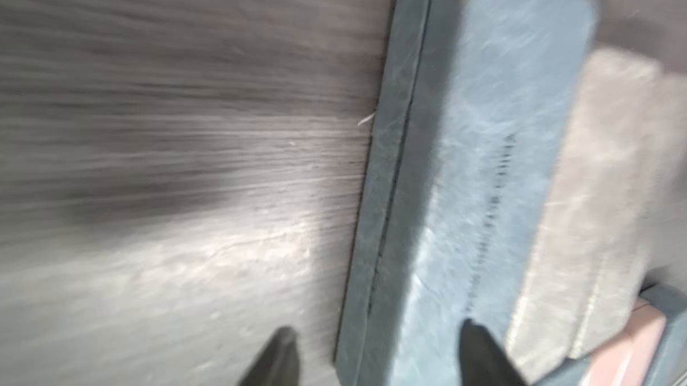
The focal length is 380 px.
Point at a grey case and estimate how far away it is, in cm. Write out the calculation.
Position in the image: (602, 172)
Opposite edges: (553, 368), (653, 60)
Size in the image = √((653 - 553)² + (368 - 60)²) = 324 px
Real size ≈ 15.1 cm
Distance from the camera = focal length × real size / size in the image = 380 × 15.1 / 324 = 17.7 cm
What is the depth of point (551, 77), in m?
0.120
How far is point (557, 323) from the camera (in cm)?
18.5
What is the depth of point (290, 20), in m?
0.108
